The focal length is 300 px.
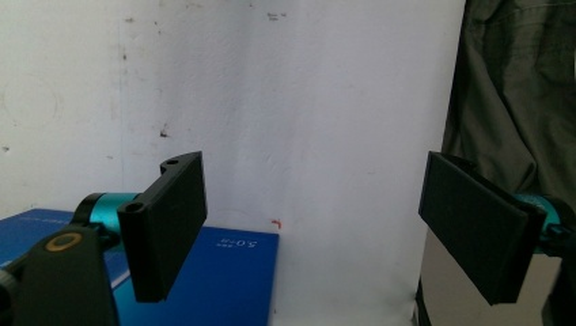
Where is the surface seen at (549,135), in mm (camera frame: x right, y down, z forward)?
(244, -26, 273)

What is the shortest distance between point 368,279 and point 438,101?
18.4 cm

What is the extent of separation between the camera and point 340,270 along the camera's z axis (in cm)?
29.6

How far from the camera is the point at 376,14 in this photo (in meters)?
0.253

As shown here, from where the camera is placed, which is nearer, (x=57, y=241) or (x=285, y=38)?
(x=57, y=241)

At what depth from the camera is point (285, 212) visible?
28.6 centimetres

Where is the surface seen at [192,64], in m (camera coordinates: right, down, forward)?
(-0.086, -0.088, 0.263)

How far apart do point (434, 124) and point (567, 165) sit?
12.3cm

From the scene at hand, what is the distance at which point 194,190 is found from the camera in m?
0.092

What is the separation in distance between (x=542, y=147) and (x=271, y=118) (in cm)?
25.4

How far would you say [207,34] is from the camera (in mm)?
258

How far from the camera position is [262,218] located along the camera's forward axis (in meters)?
0.287

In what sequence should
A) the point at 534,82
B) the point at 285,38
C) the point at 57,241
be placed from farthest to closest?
the point at 534,82, the point at 285,38, the point at 57,241

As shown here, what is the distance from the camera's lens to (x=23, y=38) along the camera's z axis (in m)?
0.261

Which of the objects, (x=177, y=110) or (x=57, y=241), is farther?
(x=177, y=110)

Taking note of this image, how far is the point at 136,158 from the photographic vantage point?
0.915 ft

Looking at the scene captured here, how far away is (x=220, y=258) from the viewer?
237mm

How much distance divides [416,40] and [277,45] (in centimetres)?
12.1

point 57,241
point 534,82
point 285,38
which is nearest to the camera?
point 57,241

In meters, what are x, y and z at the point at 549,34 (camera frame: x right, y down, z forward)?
(0.241, -0.119, 0.270)

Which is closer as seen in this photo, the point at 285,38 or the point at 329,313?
the point at 285,38

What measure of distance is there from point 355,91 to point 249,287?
184 millimetres

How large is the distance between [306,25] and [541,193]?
27.1cm
